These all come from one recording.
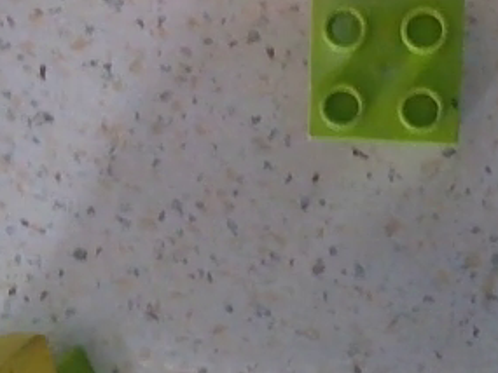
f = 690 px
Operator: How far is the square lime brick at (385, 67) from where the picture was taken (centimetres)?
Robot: 13.7 cm
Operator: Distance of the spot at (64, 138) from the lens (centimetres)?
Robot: 18.0 cm
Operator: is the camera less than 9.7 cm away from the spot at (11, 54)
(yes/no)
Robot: no
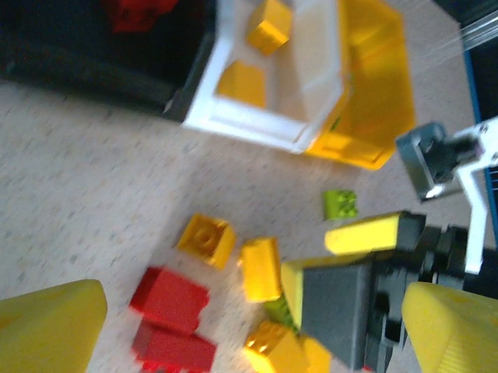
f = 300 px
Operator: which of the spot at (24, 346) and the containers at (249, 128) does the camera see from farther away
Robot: the containers at (249, 128)
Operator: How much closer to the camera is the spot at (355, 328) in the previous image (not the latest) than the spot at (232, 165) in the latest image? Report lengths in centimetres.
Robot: 10.7 cm
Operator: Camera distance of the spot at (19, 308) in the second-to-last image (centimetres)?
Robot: 19.4 cm
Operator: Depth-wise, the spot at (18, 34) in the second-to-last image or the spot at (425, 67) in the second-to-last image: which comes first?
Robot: the spot at (425, 67) in the second-to-last image
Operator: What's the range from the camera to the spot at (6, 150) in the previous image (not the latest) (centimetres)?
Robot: 18.5 cm
